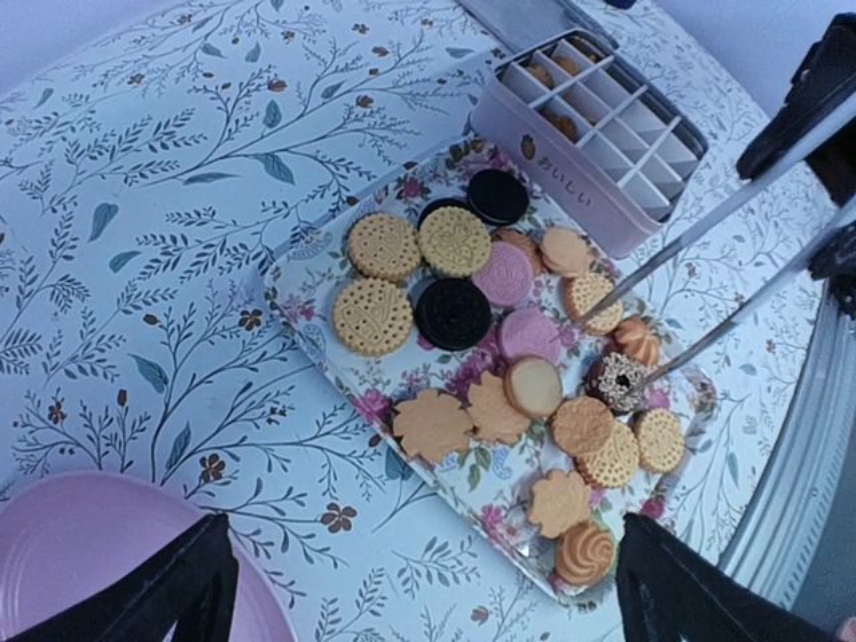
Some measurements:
Is the horizontal gap from the pink divided box at (619, 179) to the left edge bigger than half the image width? -> Yes.
If a printed copy of the photo were rotated by 180 degrees twice, where would the pink plate at (78, 528) be, right or left? -> Left.
Splitting the image down the middle and listing items per half, on which half's list, right or left, does the pink plate at (78, 528) not appear? -> Right.
